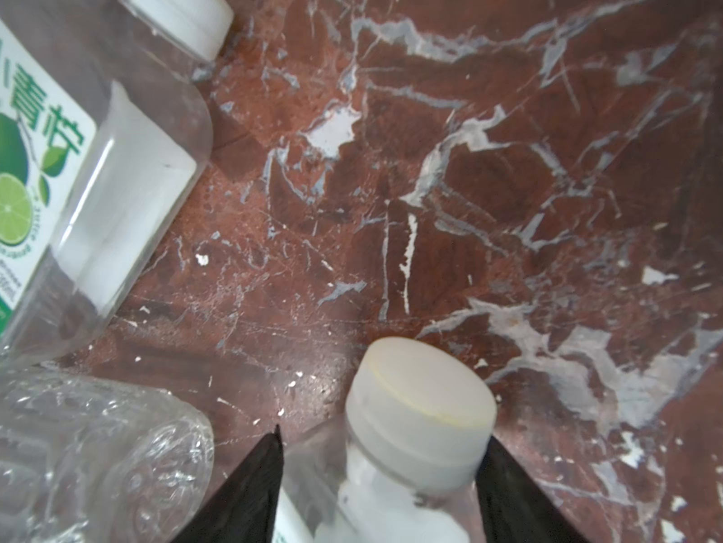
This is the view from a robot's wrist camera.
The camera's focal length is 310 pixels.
Q: How far should the end effector advance along its axis to be level with the lime bottle located at (x=83, y=134)?
A: 36 mm
Q: Sideways move to line up with the lime bottle located at (x=83, y=134), please.
A: 84 mm left
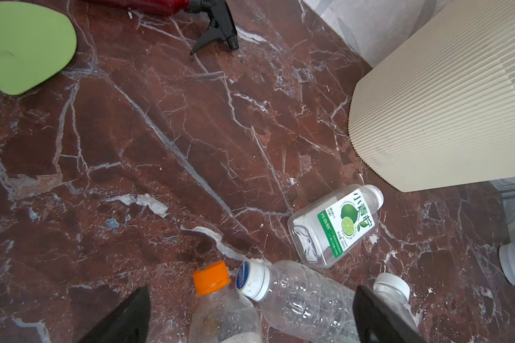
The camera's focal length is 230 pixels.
Q: How far should the end effector advance along its axis to be level with the orange-capped bottle located at (x=226, y=339)?
A: 40 mm
Q: Sideways move to line up with the orange-capped bottle located at (x=226, y=339), please.
A: 18 mm left
